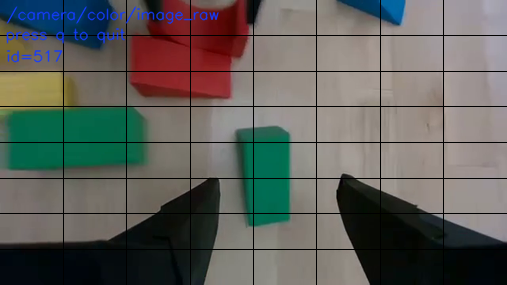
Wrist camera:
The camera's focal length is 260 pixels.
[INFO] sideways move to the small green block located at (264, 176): left by 0.6 cm
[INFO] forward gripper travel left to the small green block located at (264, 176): 4.5 cm
